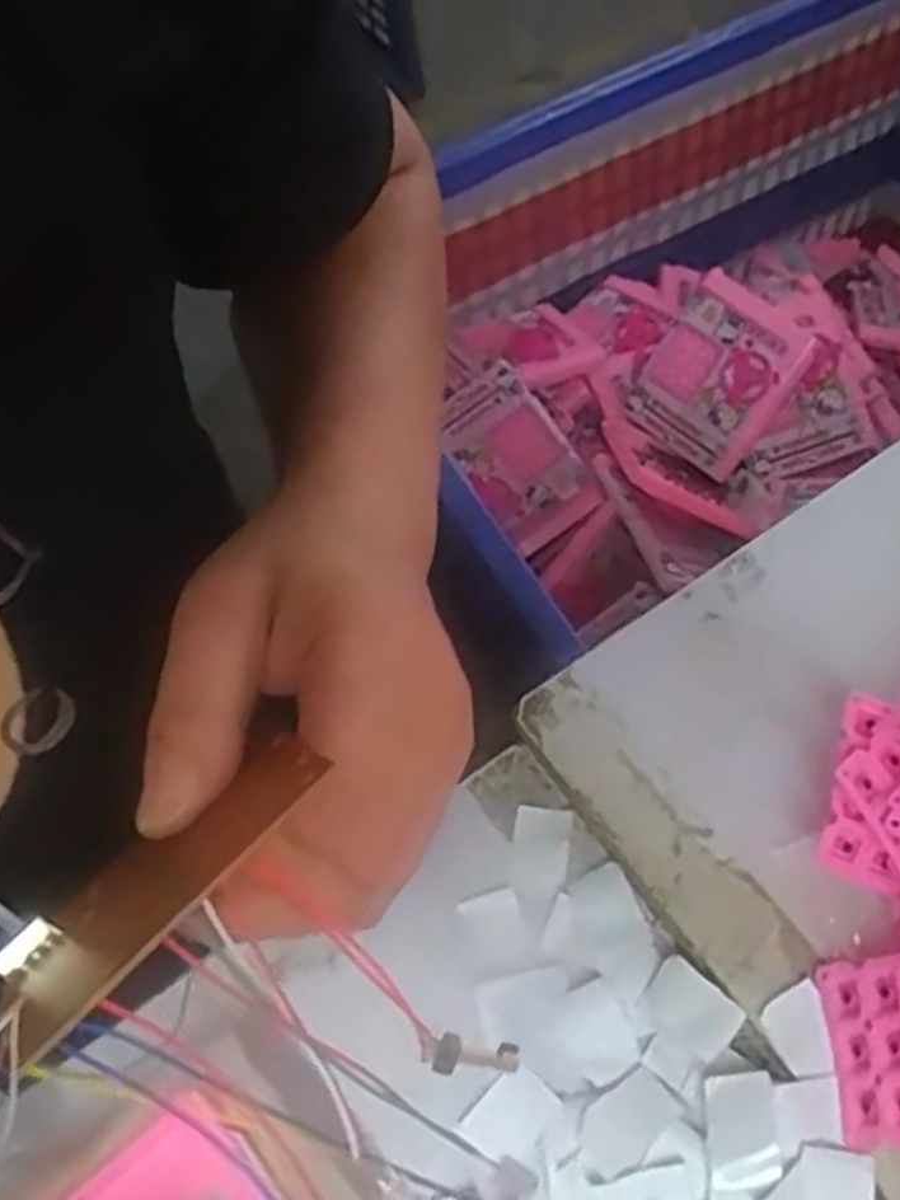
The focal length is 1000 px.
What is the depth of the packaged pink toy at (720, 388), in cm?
95.9
